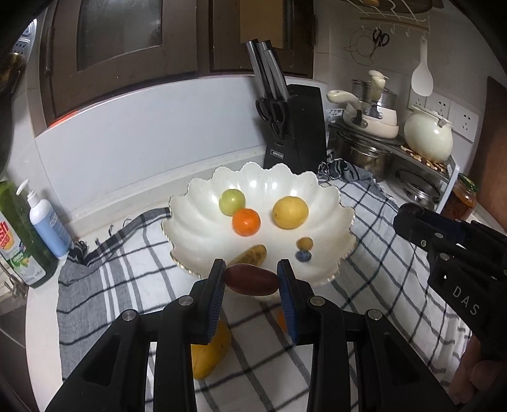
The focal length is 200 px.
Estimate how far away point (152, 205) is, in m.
0.39
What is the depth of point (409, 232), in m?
0.11
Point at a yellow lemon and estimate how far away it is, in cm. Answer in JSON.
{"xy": [290, 212], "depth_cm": 30.1}
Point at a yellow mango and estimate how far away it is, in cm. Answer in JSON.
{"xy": [210, 354], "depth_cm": 15.9}
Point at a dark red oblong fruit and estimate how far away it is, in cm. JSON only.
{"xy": [251, 280], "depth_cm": 10.5}
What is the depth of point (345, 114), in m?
0.46
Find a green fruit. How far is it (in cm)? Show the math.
Pixel: (232, 202)
Edges: (220, 209), (243, 193)
Size in the image = √((243 − 220)² + (209 − 193)²) = 28 px
Real size ≈ 5.0 cm
Depth = focal length × real size ÷ size in the image = 200 × 5.0 ÷ 28 = 35.7 cm
